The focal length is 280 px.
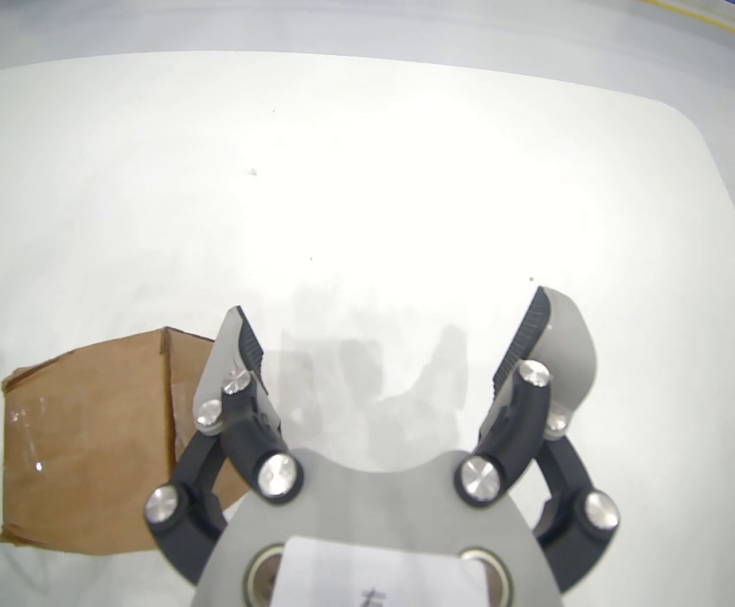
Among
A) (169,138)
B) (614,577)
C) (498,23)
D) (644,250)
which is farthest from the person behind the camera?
(498,23)

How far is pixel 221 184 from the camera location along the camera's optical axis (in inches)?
9.60

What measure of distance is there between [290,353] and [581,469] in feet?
0.54

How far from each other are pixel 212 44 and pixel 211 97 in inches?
71.98

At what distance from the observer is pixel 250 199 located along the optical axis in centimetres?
23.8

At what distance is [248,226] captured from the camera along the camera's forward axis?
22.8 centimetres

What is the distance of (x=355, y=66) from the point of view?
309 millimetres

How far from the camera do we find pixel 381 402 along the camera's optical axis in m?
0.18

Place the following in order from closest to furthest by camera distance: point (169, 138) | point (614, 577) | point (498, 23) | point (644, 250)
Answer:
point (614, 577) → point (644, 250) → point (169, 138) → point (498, 23)

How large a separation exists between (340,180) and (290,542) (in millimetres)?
248

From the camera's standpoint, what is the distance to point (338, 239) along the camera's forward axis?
0.740 ft

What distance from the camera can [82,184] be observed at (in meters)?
0.24

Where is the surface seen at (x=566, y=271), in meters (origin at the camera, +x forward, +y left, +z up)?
(0.221, -0.151, 0.014)

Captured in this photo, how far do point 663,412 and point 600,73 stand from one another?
2013 mm

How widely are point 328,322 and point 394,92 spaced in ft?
0.85

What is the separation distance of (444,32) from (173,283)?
201.7 centimetres

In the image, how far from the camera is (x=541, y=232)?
0.768ft

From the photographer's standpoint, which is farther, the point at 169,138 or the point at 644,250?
the point at 169,138

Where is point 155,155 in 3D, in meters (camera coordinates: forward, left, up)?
(0.256, 0.219, 0.131)

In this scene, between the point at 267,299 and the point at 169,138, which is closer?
the point at 267,299

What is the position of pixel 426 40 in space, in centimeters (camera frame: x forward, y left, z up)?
(147.7, -26.9, 137.0)

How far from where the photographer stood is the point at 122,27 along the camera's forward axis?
5.079 ft

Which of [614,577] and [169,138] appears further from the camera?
[169,138]
